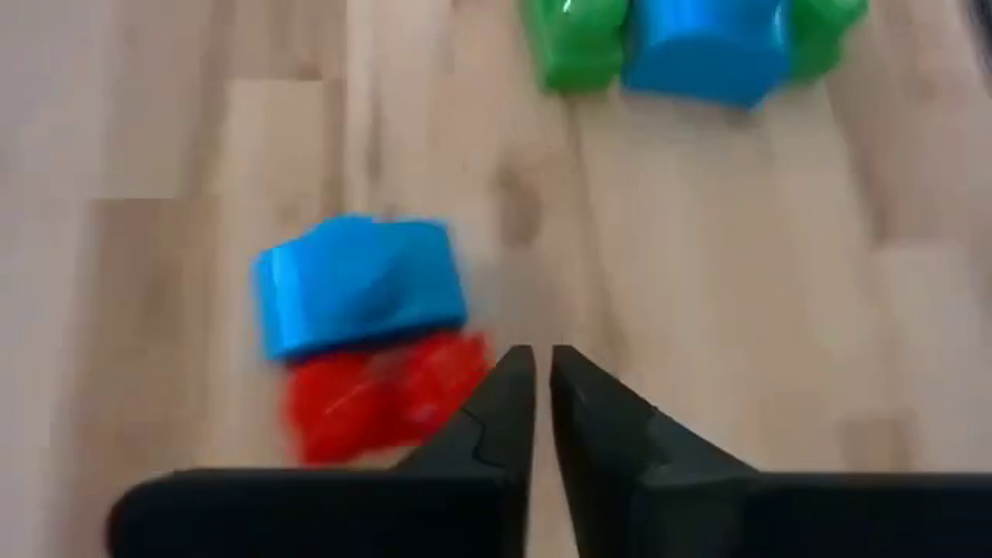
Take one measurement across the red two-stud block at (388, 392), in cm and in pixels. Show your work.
Real size ≈ 2.8 cm
Edges: (378, 351), (401, 444)
Apparent size = √((401 - 378)² + (444 - 351)²) = 96 px
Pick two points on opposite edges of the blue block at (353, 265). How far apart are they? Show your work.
Real size ≈ 3.8 cm
Edges: (344, 216), (367, 342)
Apparent size = √((367 - 344)² + (342 - 216)²) = 128 px
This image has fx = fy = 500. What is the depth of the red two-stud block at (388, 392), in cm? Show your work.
Distance = focal length × real size / apparent size = 500 × 2.8 / 96 = 14.6 cm
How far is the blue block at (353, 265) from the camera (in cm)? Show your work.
Distance = focal length × real size / apparent size = 500 × 3.8 / 128 = 14.8 cm
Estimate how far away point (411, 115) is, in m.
0.20
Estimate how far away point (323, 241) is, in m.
0.14
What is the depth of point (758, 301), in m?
0.20
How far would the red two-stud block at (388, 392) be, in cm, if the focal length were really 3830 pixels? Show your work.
Distance = focal length × real size / apparent size = 3830 × 2.8 / 96 = 111.7 cm
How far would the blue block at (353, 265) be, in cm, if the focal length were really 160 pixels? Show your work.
Distance = focal length × real size / apparent size = 160 × 3.8 / 128 = 4.8 cm
